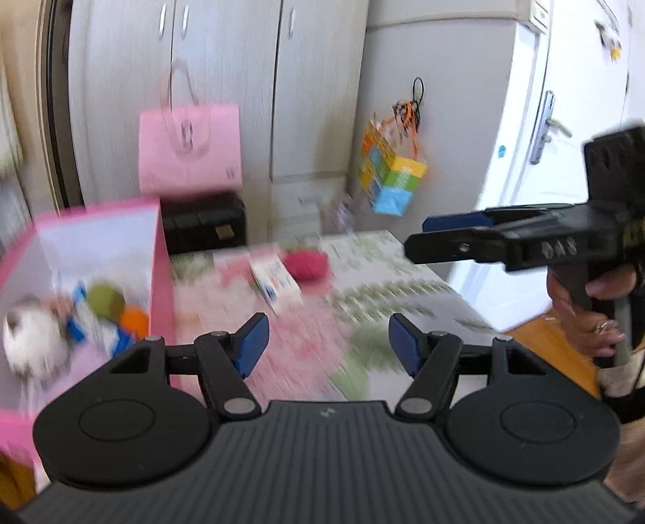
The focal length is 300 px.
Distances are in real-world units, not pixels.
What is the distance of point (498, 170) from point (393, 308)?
517mm

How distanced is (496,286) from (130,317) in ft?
3.480

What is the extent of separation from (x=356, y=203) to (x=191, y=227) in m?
0.696

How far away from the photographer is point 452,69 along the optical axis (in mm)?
669

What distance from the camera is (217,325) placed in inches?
12.94

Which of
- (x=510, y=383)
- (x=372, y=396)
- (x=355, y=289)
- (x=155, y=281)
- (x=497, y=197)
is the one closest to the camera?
(x=510, y=383)

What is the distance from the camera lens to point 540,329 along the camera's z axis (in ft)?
4.109

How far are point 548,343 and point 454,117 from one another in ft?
4.075

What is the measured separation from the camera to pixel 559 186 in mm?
781

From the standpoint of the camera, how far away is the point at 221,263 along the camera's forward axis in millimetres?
427

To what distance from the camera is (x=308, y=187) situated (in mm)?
1207

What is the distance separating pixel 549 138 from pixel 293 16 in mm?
883

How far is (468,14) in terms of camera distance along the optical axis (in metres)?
0.551

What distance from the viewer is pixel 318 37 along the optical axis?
0.872 metres

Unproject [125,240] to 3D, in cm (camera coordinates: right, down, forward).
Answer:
(-26.4, -1.0, 33.4)

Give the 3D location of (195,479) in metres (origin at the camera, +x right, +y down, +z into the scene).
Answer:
(-0.022, 0.040, 0.037)

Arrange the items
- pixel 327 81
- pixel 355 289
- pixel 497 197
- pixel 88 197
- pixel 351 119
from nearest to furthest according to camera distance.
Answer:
pixel 355 289 → pixel 497 197 → pixel 88 197 → pixel 327 81 → pixel 351 119

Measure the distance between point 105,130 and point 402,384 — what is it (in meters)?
1.009

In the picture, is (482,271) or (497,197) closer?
(497,197)

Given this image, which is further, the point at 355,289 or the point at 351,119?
the point at 351,119

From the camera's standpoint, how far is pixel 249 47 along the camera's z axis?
79.3 centimetres

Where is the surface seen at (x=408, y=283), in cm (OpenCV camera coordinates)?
(12.5, 5.3, 44.0)
